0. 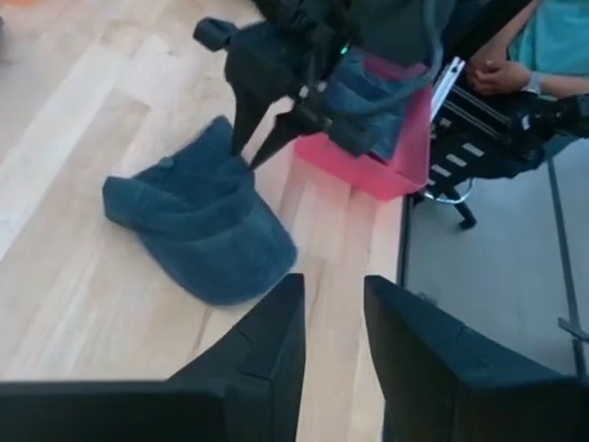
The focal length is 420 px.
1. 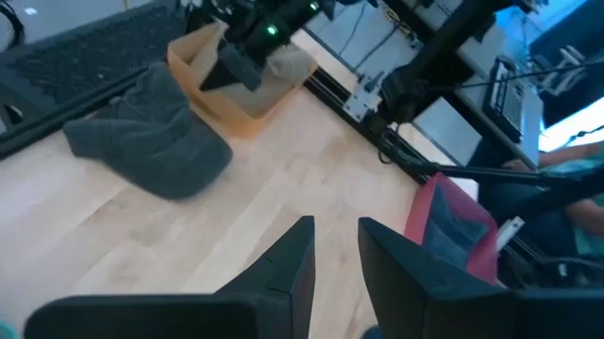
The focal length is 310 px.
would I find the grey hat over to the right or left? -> left
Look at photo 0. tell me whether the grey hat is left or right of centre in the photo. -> left
